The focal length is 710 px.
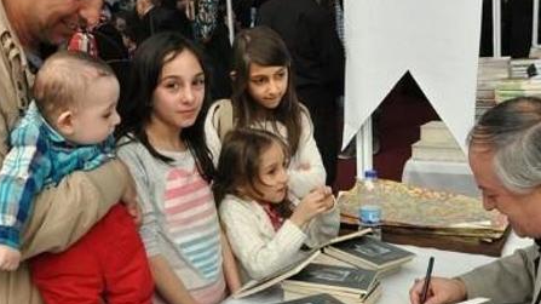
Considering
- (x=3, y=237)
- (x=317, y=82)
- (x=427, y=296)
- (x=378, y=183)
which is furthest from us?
(x=317, y=82)

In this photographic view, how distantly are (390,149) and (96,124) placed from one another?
531 cm

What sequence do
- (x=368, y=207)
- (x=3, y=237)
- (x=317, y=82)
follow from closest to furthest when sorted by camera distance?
(x=3, y=237), (x=368, y=207), (x=317, y=82)

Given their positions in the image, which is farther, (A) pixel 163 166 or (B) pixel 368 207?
(B) pixel 368 207

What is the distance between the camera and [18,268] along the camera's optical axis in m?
1.45

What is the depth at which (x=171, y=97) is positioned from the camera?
1873mm

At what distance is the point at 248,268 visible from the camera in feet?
6.49

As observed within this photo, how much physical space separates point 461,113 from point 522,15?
6556 millimetres

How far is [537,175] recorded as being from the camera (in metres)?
1.37

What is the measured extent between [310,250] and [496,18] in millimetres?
3008

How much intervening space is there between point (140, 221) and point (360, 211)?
2.56ft

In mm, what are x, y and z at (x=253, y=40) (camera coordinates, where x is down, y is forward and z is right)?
(-393, 2511, -60)

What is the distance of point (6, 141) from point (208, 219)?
0.70 meters

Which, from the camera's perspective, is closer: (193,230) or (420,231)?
(193,230)

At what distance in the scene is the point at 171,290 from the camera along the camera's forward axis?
186 cm

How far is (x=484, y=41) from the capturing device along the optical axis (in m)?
7.85

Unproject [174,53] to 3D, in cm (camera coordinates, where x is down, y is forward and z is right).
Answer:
(-26, 190, -26)

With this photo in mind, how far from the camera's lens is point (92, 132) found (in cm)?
149

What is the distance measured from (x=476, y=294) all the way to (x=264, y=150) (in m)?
0.69

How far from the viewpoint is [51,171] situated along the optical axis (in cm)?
142

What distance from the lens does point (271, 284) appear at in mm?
1757

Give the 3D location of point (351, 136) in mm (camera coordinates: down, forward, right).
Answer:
(-59, 2681, 305)
